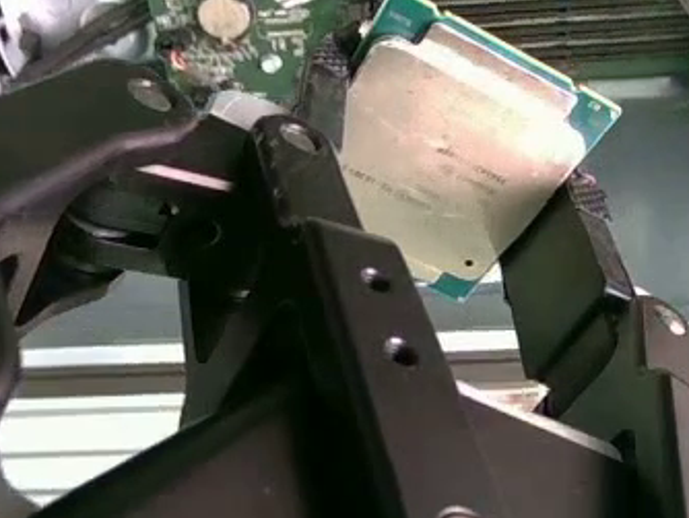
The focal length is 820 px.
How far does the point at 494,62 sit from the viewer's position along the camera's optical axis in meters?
0.142

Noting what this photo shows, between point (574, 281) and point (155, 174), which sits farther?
point (574, 281)

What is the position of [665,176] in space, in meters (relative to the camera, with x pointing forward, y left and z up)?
(0.281, -0.113, 0.029)

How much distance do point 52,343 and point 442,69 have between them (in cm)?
14.6

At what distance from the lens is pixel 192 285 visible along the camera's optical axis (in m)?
0.114

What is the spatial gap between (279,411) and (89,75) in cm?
5.3

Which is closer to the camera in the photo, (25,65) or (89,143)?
(89,143)

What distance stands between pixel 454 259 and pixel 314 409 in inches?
3.39

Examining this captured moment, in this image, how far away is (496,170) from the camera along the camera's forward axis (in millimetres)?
147

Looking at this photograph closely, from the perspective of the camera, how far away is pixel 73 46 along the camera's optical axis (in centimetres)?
33.8

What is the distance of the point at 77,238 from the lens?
10.5 cm

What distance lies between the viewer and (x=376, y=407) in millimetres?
73

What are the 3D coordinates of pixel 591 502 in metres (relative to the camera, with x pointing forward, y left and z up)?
(0.087, -0.026, -0.026)

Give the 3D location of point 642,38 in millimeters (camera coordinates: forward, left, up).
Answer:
(309, -117, 86)

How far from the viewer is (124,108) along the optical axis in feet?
0.335

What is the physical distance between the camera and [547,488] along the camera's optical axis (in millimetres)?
86

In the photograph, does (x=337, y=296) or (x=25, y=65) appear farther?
(x=25, y=65)

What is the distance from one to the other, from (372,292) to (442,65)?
63mm

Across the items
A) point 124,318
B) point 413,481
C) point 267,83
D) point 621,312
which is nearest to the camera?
point 413,481

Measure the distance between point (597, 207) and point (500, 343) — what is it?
0.079m

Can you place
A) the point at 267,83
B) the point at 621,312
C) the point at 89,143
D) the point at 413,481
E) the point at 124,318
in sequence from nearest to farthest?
the point at 413,481
the point at 89,143
the point at 621,312
the point at 124,318
the point at 267,83

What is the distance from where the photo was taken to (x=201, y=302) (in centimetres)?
11.3
